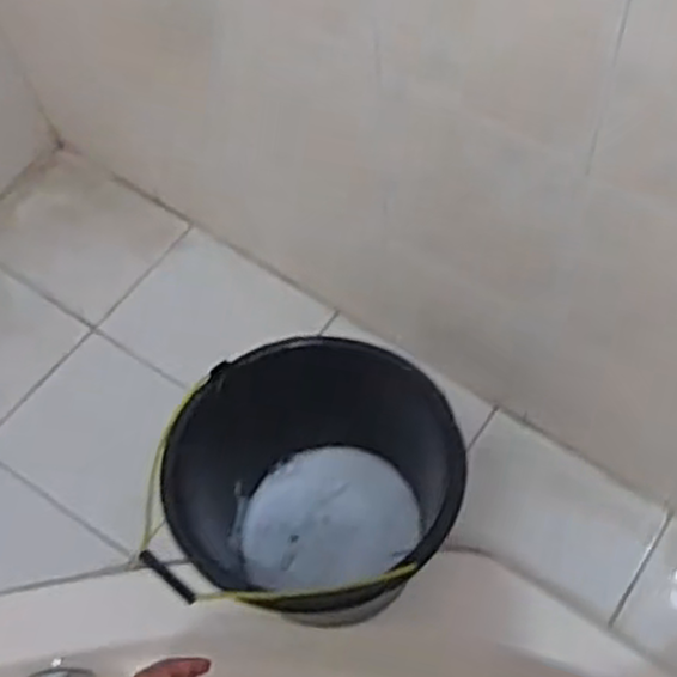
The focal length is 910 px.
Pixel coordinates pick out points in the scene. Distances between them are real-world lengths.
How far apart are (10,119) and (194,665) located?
2.906ft

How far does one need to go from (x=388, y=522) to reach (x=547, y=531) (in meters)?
0.191

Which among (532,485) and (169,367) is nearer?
(532,485)

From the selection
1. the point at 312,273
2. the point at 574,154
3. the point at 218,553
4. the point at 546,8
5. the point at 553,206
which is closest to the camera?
the point at 546,8

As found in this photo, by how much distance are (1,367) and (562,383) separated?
0.703m

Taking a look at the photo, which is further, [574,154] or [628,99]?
[574,154]

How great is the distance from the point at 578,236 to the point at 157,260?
0.681 metres

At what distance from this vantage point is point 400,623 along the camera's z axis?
1091mm

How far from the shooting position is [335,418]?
1.093m

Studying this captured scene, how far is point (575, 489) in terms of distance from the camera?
1.063 meters

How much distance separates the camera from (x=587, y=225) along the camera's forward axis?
0.761m

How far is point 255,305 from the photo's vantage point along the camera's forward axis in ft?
4.140

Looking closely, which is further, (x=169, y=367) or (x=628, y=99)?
(x=169, y=367)

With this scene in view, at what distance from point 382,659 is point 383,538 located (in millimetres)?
165

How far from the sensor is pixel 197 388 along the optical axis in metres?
0.937

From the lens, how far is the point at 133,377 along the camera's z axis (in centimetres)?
122.1

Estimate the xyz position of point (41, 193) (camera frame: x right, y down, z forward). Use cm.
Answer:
(-42.1, -20.8, 138.0)

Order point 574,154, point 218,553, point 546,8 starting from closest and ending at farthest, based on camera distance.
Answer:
point 546,8, point 574,154, point 218,553

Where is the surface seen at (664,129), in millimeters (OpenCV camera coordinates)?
(232, -148, 627)

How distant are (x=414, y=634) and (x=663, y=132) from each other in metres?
0.693

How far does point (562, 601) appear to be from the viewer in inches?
40.43

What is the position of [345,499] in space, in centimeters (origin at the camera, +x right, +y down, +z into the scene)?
(1.0, 18.7, 106.0)

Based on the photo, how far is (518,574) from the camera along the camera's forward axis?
1.052 metres
